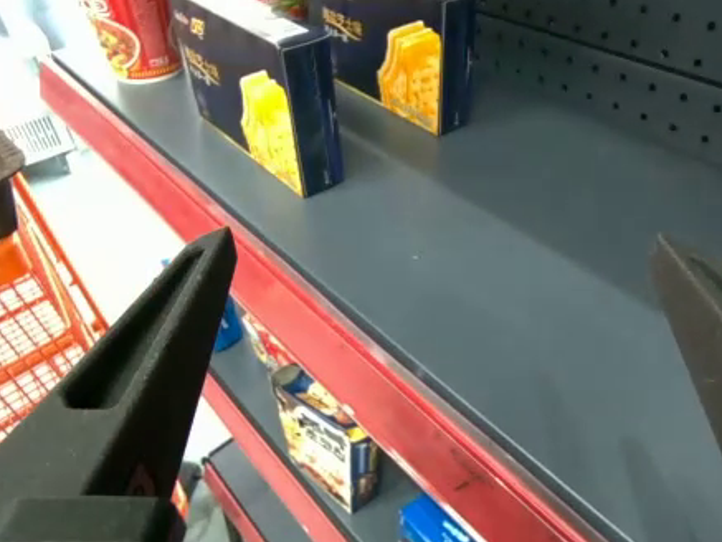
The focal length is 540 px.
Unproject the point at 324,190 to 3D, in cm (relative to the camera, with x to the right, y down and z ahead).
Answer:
(-2.4, -5.8, 39.0)

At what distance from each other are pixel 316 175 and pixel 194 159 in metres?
0.11

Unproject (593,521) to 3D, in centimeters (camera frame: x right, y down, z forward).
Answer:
(9.8, 10.5, 21.8)

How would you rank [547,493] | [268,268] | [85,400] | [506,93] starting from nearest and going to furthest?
[85,400] < [547,493] < [268,268] < [506,93]

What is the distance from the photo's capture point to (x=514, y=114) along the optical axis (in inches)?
17.93

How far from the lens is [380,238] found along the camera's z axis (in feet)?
1.15

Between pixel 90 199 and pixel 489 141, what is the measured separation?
6.241ft

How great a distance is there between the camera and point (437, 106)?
42.8cm

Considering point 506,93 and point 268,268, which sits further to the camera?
point 506,93

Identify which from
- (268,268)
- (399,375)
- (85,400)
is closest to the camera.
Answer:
(85,400)

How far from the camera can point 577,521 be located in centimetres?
21.9

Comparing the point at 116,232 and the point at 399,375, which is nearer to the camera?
the point at 399,375

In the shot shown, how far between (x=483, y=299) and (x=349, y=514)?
1.303 ft

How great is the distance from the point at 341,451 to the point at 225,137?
30.6 cm

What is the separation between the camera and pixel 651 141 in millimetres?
416

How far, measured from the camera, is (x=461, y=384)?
0.27 m

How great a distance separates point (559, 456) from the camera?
0.24 meters

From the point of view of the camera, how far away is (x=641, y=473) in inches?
9.05

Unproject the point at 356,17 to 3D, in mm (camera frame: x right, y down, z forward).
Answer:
(-3, -220, 462)

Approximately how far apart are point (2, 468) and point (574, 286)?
0.29 m

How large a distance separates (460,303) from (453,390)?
0.195ft

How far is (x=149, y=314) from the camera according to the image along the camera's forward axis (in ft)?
0.32

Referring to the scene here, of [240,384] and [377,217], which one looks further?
[240,384]
